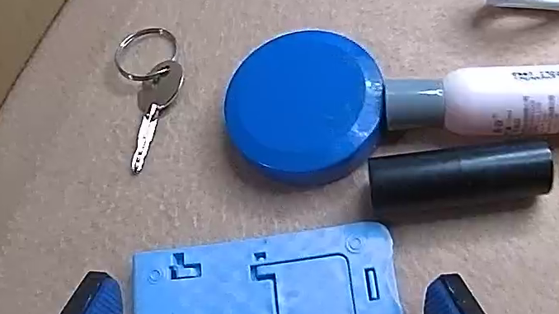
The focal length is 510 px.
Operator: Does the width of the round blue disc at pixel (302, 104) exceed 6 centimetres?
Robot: No
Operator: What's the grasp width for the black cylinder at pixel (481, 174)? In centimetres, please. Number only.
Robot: 1.6
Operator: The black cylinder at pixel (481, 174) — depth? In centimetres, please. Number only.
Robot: 12.8
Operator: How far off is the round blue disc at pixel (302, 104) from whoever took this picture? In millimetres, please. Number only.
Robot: 151
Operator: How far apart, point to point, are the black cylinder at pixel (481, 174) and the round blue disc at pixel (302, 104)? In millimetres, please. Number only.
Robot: 56
